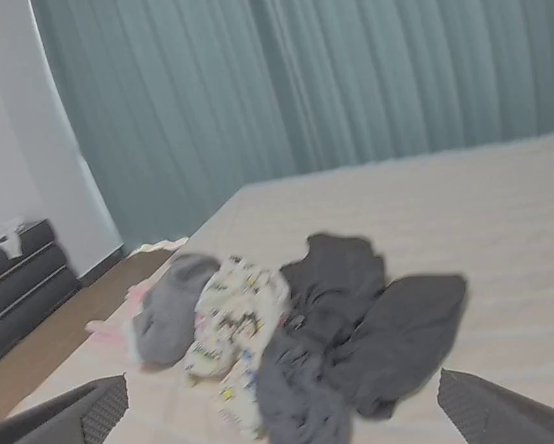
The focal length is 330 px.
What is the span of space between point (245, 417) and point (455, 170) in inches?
40.47

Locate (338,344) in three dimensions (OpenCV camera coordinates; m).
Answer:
(0.090, 0.178, 0.468)

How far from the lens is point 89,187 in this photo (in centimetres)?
227.6

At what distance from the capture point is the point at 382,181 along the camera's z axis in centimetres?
119.1

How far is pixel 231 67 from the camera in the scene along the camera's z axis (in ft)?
5.556

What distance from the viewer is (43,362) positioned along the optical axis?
143.5 centimetres

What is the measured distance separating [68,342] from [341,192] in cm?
159.7

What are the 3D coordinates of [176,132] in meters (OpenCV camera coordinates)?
(-0.622, -0.553, 1.979)

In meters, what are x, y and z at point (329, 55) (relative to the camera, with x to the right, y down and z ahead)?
(0.262, -0.819, 1.531)

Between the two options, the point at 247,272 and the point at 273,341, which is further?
the point at 247,272

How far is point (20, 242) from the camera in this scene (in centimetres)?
175.8

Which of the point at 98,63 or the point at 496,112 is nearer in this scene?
the point at 496,112

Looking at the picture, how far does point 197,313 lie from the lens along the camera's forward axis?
1.944 feet

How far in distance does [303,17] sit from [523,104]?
3.850ft

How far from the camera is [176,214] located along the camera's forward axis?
2268mm

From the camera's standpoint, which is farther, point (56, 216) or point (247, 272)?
point (56, 216)

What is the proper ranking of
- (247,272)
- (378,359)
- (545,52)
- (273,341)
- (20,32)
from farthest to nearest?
1. (20,32)
2. (545,52)
3. (247,272)
4. (273,341)
5. (378,359)

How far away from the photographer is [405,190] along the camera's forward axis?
3.458ft

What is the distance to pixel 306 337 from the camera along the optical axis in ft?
1.512

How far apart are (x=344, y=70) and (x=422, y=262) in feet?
3.967

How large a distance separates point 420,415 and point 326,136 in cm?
151.2

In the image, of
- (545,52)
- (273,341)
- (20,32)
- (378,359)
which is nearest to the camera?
(378,359)

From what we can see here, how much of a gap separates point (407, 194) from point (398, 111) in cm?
73.2
